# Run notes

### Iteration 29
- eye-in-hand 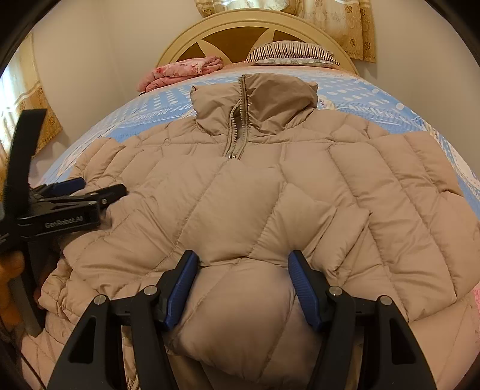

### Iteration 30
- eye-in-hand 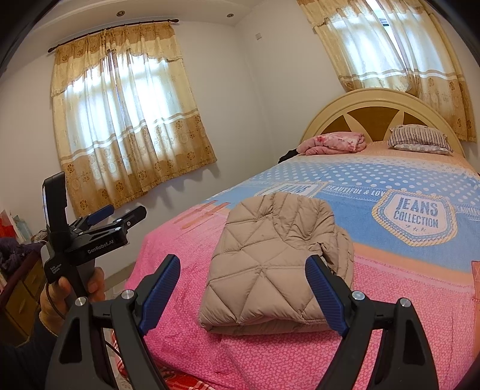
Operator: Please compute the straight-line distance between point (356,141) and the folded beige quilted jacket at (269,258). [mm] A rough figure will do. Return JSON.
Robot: {"answer_mm": 1375}
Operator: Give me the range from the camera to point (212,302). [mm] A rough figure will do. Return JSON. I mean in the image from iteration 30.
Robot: {"answer_mm": 276}
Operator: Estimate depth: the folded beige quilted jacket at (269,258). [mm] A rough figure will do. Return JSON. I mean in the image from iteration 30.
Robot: {"answer_mm": 296}
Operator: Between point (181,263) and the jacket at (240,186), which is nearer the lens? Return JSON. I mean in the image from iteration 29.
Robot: {"answer": "point (181,263)"}
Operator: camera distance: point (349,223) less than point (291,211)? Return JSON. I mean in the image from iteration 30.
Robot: {"answer": false}
